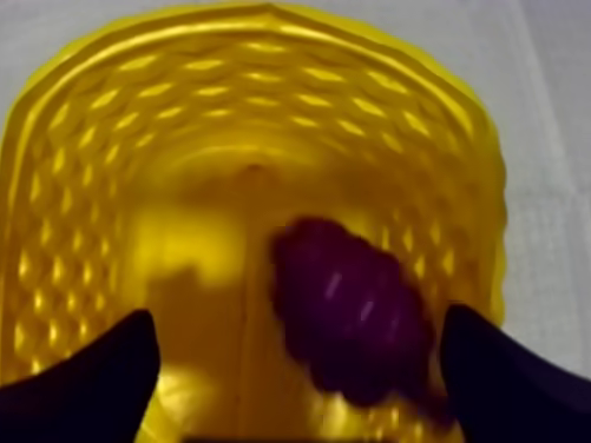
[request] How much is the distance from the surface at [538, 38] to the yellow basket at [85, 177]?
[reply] approximately 11.7 inches
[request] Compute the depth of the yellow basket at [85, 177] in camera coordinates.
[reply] approximately 7.5 inches
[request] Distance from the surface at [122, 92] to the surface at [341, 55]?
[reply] approximately 3.7 inches
